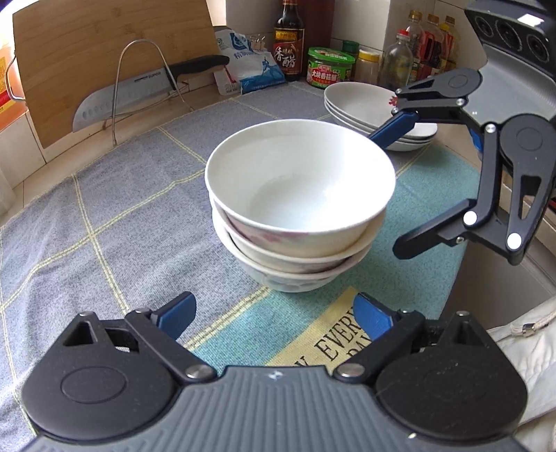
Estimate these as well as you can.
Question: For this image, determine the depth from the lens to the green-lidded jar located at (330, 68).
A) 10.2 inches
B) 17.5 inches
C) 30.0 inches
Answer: B

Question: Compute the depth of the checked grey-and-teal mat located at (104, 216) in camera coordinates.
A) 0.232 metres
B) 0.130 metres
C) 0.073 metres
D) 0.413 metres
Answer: A

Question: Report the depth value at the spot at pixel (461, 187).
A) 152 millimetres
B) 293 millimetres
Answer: B

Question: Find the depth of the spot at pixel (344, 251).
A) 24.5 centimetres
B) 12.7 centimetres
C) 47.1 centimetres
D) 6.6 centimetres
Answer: B

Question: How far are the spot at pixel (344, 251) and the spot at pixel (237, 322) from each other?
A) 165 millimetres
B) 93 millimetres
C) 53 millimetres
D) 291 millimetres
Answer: B

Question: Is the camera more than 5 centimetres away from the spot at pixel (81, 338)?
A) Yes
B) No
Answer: A

